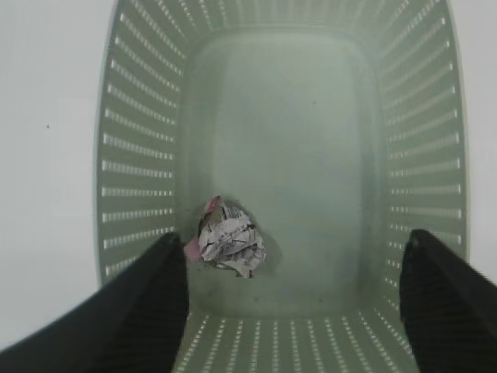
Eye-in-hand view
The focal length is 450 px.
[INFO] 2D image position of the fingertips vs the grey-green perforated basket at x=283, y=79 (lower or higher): lower
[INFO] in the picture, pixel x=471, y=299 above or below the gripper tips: below
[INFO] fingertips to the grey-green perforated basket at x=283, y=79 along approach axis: 0.182 metres
